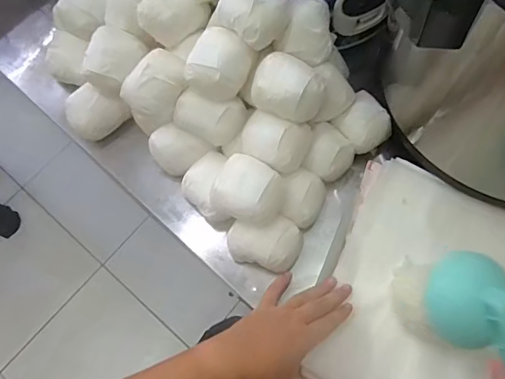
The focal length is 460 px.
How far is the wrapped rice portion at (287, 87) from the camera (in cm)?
53.7
